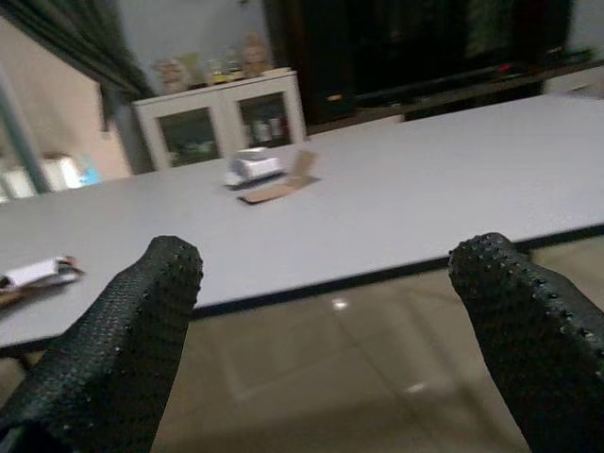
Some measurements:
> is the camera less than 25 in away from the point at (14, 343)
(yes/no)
Yes
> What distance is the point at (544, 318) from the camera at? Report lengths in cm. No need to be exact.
7
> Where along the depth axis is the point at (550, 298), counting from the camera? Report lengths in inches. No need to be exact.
3
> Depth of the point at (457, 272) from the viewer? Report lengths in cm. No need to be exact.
10
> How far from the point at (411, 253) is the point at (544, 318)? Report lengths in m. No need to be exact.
0.31
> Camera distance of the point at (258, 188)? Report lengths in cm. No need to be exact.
66
